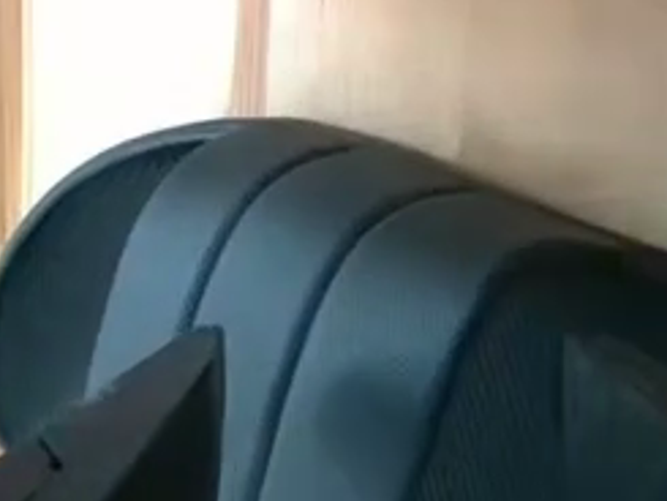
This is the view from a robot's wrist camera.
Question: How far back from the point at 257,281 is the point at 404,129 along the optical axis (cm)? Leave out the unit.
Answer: 3.9

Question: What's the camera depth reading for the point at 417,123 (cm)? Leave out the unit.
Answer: 17.1

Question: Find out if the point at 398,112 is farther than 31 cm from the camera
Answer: No.

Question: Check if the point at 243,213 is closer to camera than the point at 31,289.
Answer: Yes.

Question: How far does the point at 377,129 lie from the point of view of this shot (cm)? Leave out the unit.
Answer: 17.5

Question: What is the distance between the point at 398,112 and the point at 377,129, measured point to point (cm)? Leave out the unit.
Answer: 0.6

